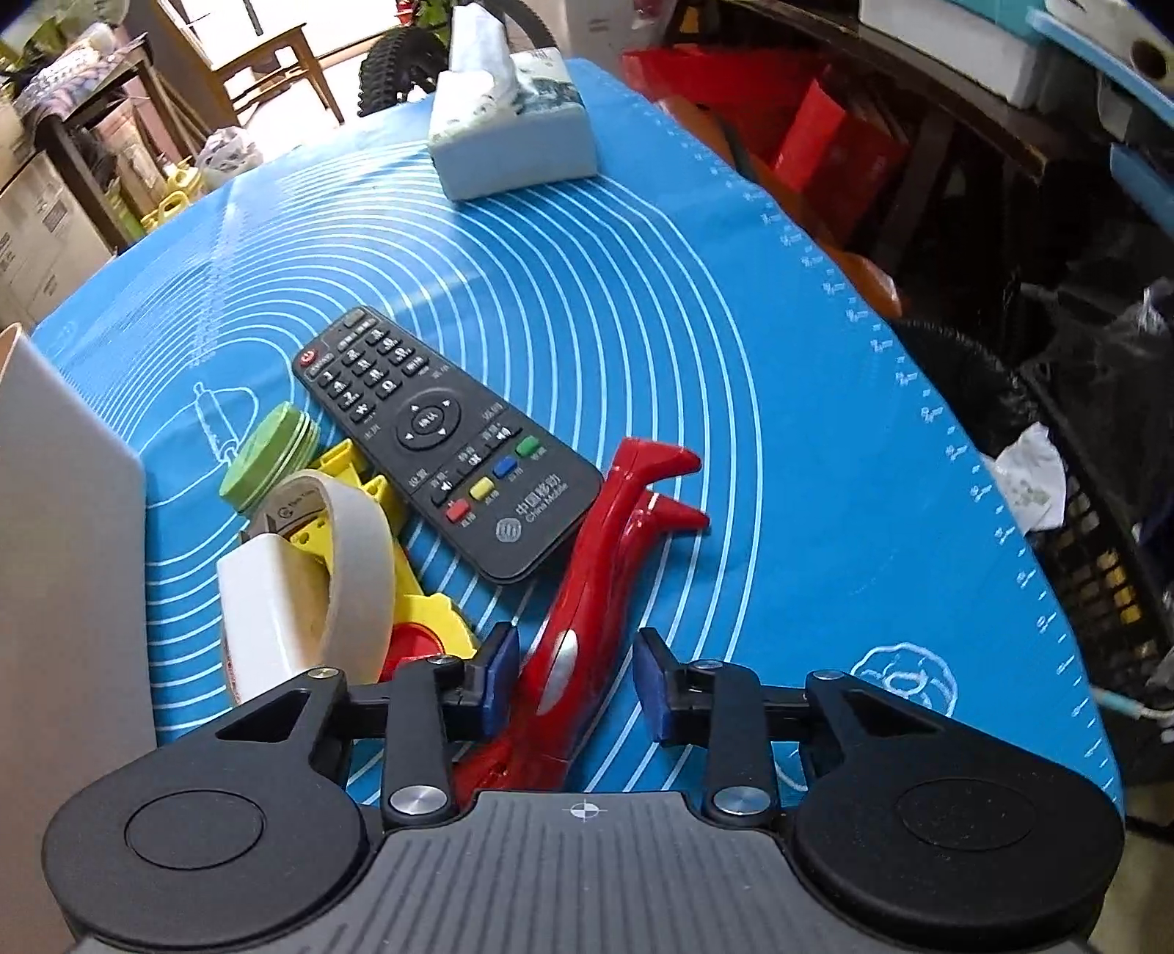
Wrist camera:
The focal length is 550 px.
Verify: width of the black remote near (491, 478) > 8 cm? Answer yes or no.
No
The yellow toy near (430, 627) or the tissue pack near (491, 140), which one's closer?
It's the yellow toy.
How far away does the black remote near (491, 478) sit from the point where this was shot, in cm?
Around 17.5 cm.
Estimate, in the real 3D scene, the distance from the black remote near (491, 478) to the tissue pack near (491, 140). Measure in cm.
Roughly 20.7 cm in a straight line.
